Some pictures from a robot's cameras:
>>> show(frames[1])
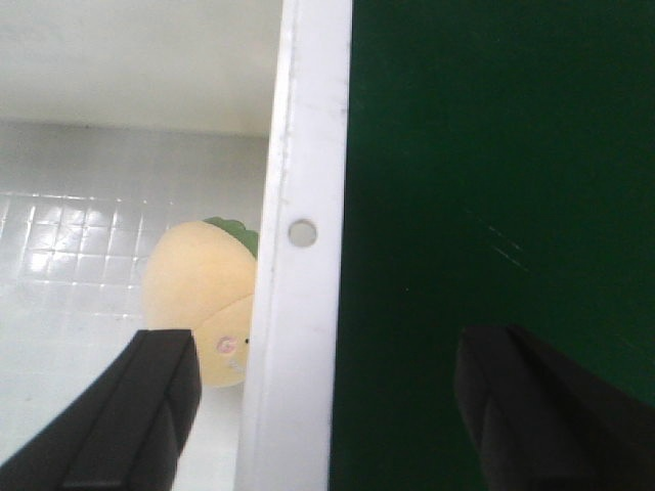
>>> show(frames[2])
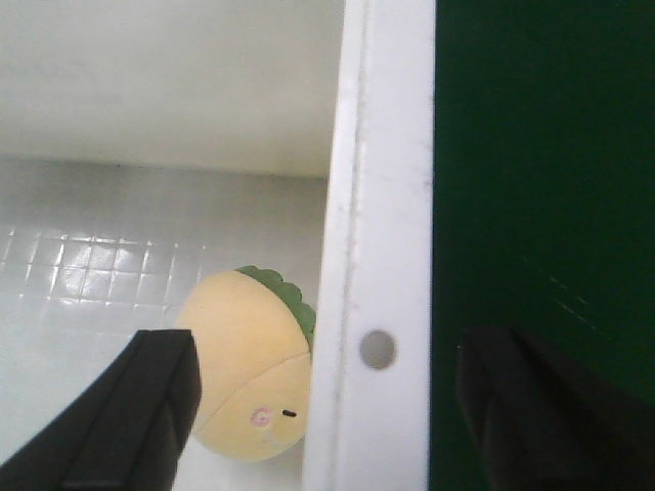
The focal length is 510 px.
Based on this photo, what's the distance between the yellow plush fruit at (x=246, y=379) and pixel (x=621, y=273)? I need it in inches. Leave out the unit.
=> 8.1
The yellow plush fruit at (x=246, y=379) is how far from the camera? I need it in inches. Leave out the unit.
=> 9.5
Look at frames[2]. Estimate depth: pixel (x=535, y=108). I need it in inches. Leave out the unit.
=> 12.1
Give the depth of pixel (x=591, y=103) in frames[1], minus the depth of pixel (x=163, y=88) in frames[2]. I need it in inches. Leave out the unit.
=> 3.5
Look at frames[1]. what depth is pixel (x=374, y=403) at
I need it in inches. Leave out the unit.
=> 11.9
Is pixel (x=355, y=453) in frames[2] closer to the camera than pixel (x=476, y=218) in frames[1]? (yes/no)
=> Yes
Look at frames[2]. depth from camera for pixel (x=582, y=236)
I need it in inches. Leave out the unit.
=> 11.2
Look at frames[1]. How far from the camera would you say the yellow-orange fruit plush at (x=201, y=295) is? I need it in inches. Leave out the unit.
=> 9.8
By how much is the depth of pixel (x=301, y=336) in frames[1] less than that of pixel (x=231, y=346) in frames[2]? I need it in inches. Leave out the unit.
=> 5.4
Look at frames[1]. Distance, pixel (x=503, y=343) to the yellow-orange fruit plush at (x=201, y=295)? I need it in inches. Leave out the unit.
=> 6.8
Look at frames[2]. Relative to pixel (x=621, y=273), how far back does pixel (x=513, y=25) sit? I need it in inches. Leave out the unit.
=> 2.1
